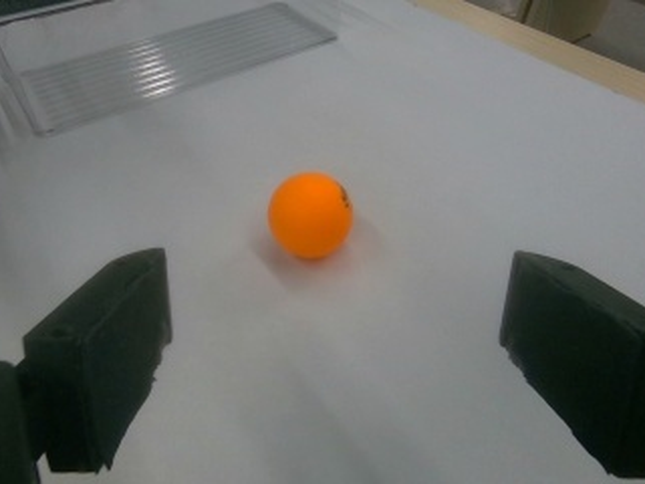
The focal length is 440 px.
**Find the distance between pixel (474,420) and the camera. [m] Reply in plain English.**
Looking through the camera, pixel (474,420) is about 0.18 metres away.

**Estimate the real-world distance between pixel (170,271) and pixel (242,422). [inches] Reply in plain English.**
The estimated distance from pixel (242,422) to pixel (170,271) is 3 inches.

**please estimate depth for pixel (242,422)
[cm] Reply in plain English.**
From the viewpoint of this photo, pixel (242,422) is 17 centimetres away.

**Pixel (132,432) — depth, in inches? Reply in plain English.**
From the lens, pixel (132,432) is about 6 inches away.

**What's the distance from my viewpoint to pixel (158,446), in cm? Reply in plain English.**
Pixel (158,446) is at a depth of 16 centimetres.

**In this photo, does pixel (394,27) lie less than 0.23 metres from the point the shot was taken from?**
Nope.

